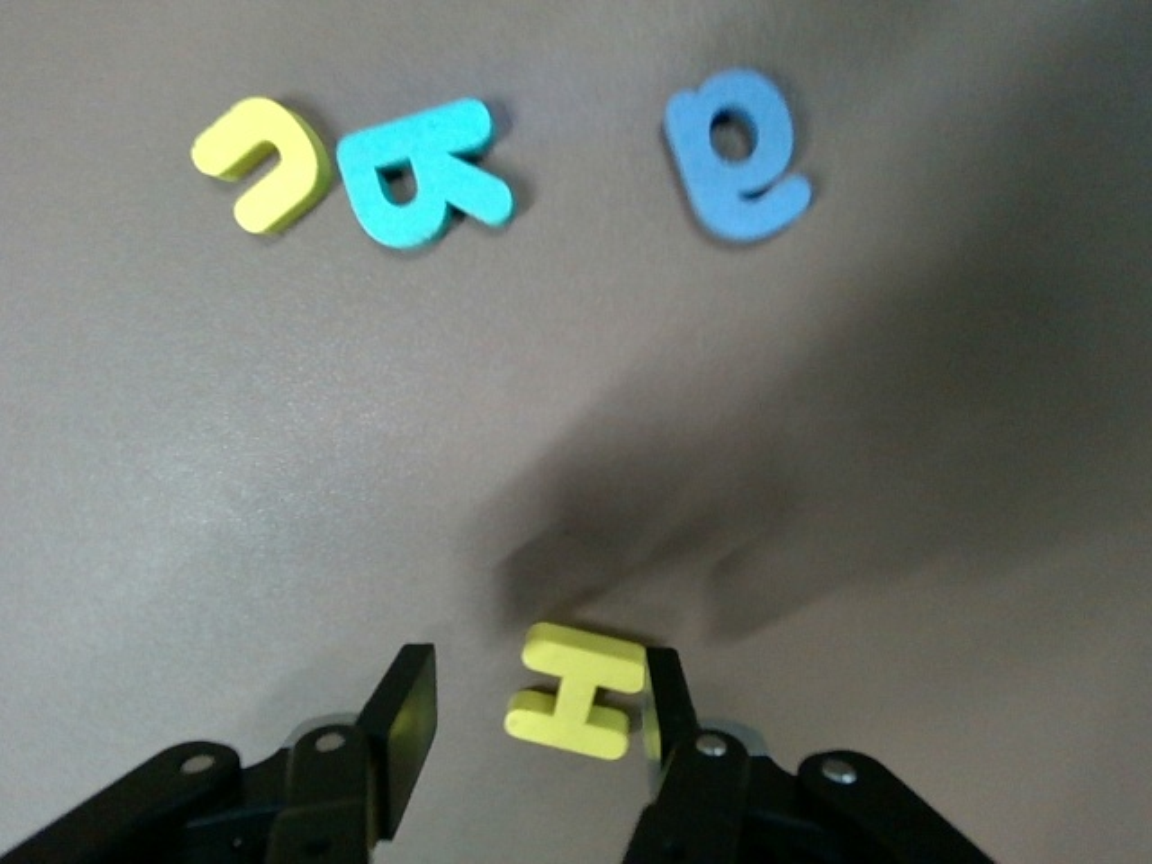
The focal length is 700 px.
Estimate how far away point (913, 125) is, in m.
0.147
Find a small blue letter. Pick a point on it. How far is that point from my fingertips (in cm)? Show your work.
Where the fingertips would meet: at (537, 703), depth: about 16.4 cm
Small blue letter: at (746, 198), depth: about 14.8 cm
Forward = object depth - fingertip depth = 14.8 - 16.4 = -1.6 cm
Right of the fingertips: about 4.5 cm
Down from the fingertips: about -11.4 cm
Distance = sqrt(forward^2 + right^2 + down^2) = sqrt((-1.6)^2 + 4.5^2 + (-11.4)^2) = 12.4 cm
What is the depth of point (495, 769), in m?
0.189
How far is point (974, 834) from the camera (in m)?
0.186
